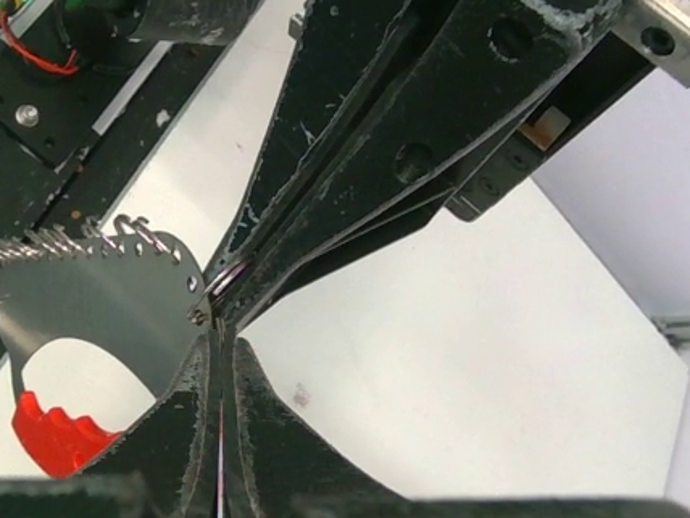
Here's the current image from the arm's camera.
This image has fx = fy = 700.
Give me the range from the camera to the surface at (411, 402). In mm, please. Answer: 611 mm
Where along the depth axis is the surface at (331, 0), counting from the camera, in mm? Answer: 136 mm
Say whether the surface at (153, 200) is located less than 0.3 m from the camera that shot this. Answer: No
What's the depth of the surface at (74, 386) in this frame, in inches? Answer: 16.3 in
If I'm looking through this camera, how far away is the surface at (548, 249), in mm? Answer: 783 mm
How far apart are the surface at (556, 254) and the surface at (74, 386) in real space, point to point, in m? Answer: 0.549 m
